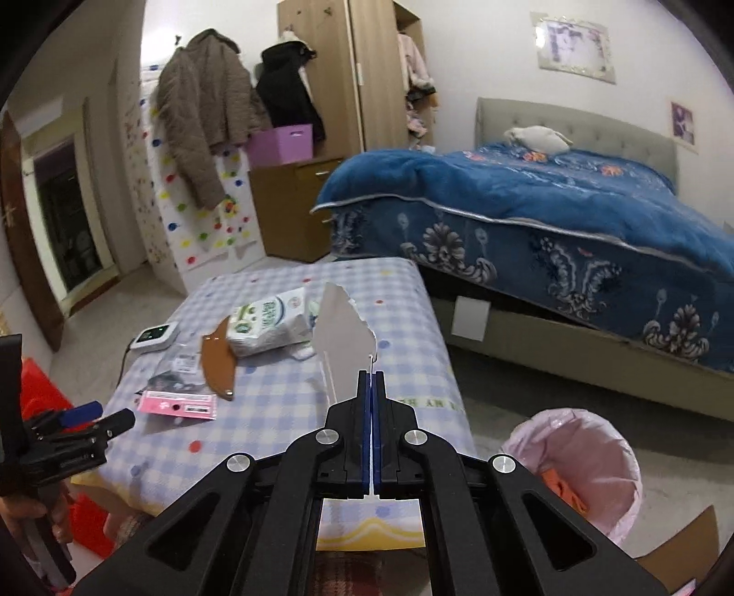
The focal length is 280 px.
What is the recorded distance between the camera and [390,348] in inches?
12.87

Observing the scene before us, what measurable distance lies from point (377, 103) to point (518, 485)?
1938mm

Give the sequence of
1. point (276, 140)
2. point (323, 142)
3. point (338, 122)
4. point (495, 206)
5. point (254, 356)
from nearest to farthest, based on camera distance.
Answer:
point (254, 356) → point (495, 206) → point (276, 140) → point (338, 122) → point (323, 142)

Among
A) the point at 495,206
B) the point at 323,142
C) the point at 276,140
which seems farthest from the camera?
the point at 323,142

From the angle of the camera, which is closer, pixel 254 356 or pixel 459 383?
pixel 254 356

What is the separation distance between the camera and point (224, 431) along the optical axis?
0.23 m

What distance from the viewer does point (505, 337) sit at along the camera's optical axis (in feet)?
2.07

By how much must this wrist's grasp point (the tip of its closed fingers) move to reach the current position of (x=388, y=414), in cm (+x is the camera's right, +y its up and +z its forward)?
(0.5, 0.1, -3.6)

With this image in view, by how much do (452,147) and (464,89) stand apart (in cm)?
60.7

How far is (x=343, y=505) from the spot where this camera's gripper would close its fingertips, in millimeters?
120

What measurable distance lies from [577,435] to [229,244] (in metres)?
1.81

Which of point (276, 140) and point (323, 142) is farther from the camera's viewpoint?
point (323, 142)

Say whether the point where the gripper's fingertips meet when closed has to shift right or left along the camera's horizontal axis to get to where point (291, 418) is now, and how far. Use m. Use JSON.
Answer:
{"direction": "left", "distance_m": 0.077}

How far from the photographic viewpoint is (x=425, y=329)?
0.37 m

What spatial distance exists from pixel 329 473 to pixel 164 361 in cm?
34.9

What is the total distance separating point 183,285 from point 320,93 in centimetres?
142.3

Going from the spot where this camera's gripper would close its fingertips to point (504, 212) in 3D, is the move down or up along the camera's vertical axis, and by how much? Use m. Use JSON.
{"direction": "up", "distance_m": 0.220}

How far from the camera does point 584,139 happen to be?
4.600 ft

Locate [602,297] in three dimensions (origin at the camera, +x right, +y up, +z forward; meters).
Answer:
(0.453, 0.028, 0.418)

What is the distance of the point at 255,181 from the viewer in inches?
59.01

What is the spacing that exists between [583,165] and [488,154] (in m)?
0.68

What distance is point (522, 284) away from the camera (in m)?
0.52

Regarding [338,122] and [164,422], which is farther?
[338,122]

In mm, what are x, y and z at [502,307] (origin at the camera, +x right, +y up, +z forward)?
(300, 10, 600)

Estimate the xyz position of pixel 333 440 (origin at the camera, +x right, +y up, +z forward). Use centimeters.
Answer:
(-1.1, -3.7, 7.6)

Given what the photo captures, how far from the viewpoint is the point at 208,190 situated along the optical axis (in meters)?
1.17

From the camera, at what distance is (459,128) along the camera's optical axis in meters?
2.08
